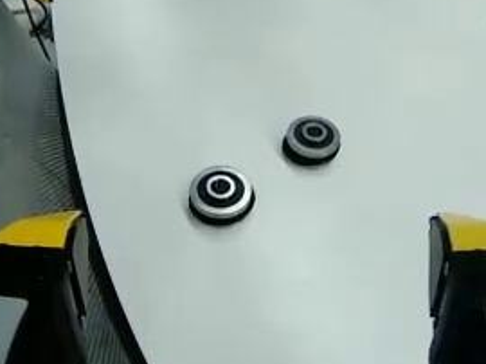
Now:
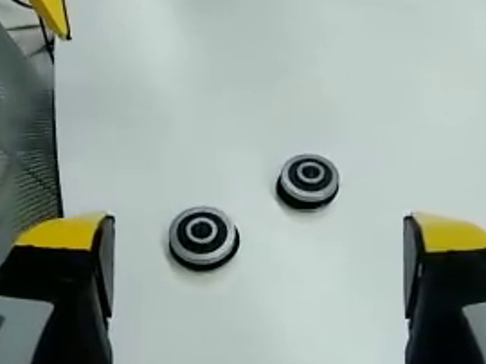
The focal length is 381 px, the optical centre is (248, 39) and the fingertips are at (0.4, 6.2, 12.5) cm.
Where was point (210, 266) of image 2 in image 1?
[229, 221]
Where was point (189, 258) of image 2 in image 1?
[210, 213]
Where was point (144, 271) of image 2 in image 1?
[167, 228]
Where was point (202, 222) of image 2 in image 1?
[220, 179]
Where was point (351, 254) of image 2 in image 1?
[356, 209]
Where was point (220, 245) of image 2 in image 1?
[238, 201]
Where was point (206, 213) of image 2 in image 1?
[222, 171]
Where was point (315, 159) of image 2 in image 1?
[318, 120]
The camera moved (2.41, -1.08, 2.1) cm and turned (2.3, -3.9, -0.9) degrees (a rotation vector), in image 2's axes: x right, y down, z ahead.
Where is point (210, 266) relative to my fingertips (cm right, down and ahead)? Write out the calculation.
In image 1: (229, 221)
Lens distortion: too large to triangulate
Depth by eye ≈ 20.1 cm
Right of the camera ≈ -2.3 cm
Down from the camera ≈ 13.8 cm
Offset = (right, down, depth) − fingertips = (-2.3, 13.8, 20.1) − (0.4, 6.2, 12.5) = (-2.7, 7.6, 7.6) cm
Between the fingers? no
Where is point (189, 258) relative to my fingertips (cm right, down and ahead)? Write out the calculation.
In image 1: (210, 213)
Lens distortion: too large to triangulate
Depth by eye ≈ 19.6 cm
Right of the camera ≈ -3.4 cm
Down from the camera ≈ 12.9 cm
Offset = (right, down, depth) − fingertips = (-3.4, 12.9, 19.6) − (0.4, 6.2, 12.5) = (-3.8, 6.7, 7.1) cm
Between the fingers? no
